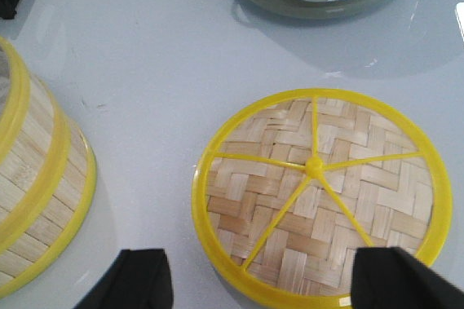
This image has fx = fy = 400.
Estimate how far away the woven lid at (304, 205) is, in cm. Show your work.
Real size ≈ 21.9 cm
Endpoints: (213, 262), (422, 133)
Size in pixels = sqrt((422 - 213)^2 + (262 - 133)^2) = 246 px
Distance from the camera = focal length * real size / size in pixels = 400 * 21.9 / 246 = 35.6 cm
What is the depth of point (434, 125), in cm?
39.1
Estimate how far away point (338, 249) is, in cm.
31.0
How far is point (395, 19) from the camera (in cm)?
46.9
